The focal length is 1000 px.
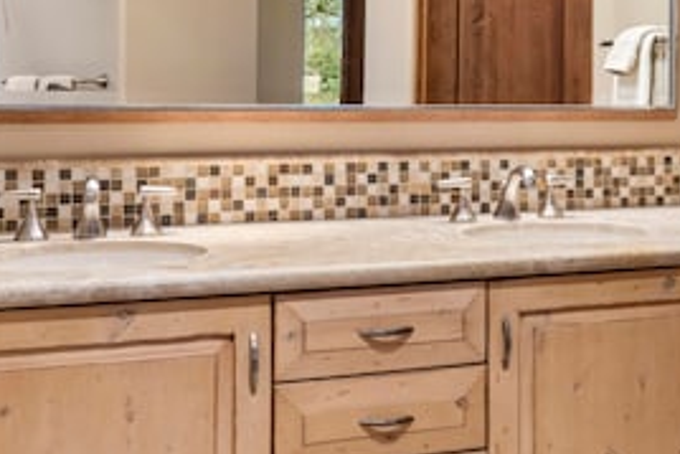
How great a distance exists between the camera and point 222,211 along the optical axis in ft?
7.27

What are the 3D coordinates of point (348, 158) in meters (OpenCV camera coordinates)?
(0.02, -0.16, 2.29)

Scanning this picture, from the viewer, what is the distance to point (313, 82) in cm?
228

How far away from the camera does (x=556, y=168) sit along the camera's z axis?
8.02ft

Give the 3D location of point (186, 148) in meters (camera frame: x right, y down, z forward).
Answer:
(-0.34, -0.18, 2.24)

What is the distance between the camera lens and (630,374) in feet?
6.22

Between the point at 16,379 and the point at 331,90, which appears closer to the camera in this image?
the point at 16,379

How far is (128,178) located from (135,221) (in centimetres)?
9

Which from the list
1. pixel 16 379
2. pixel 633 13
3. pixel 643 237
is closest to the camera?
pixel 16 379

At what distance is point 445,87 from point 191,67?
0.61m

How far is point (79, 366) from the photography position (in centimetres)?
161

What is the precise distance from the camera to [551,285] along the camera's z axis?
1.82 meters

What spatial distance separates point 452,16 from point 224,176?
67cm

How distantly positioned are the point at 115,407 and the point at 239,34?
93cm

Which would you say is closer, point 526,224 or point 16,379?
point 16,379

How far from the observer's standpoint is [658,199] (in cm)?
255

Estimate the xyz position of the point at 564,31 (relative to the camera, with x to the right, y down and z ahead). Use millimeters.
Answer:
(563, -489, 2438)

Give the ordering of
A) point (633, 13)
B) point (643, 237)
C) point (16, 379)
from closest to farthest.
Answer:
point (16, 379) < point (643, 237) < point (633, 13)

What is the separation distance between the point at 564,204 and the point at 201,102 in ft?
3.02

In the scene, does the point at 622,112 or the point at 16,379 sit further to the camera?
the point at 622,112

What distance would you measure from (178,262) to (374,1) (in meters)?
0.81

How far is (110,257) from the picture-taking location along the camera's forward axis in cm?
201

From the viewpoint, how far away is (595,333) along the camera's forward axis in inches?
73.2
